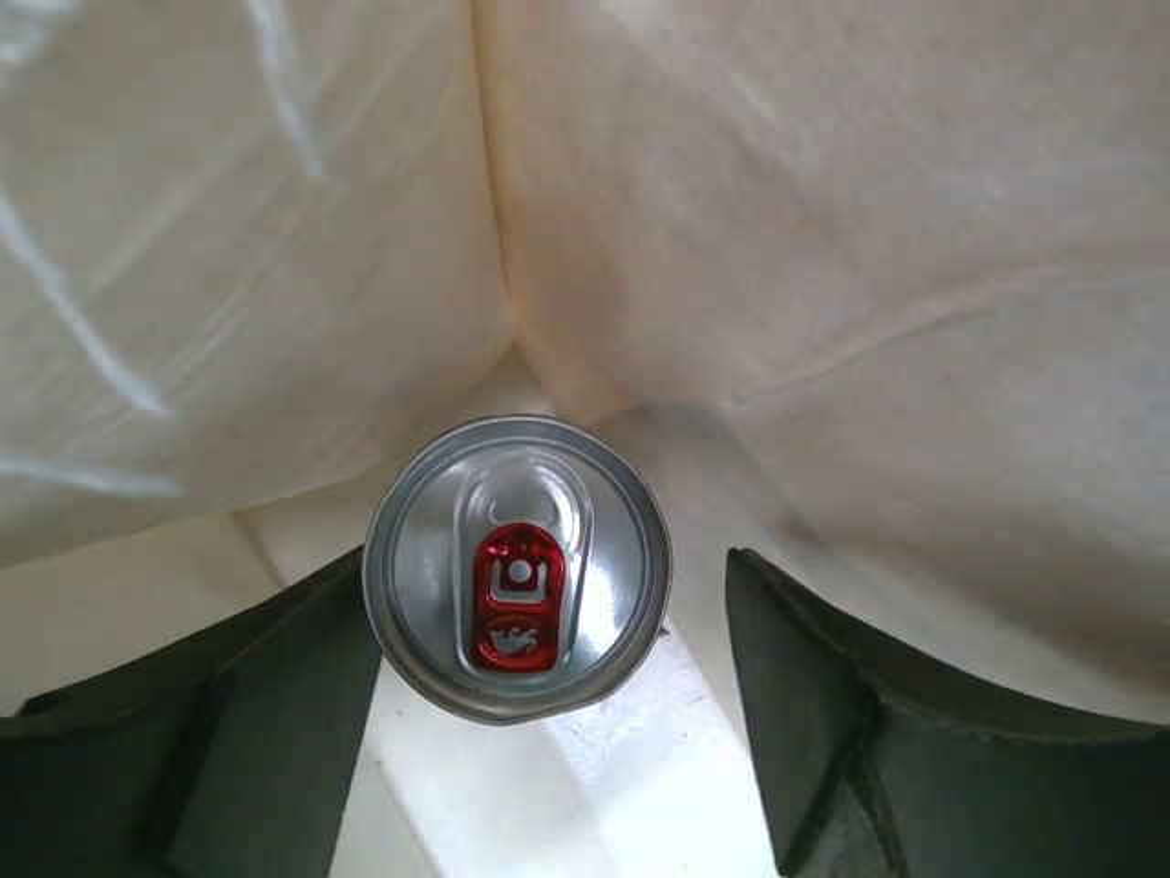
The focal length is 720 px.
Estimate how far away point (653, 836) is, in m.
0.253
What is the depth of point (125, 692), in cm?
7.6
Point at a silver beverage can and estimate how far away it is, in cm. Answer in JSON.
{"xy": [518, 558], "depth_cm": 11.8}
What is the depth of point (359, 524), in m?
0.236
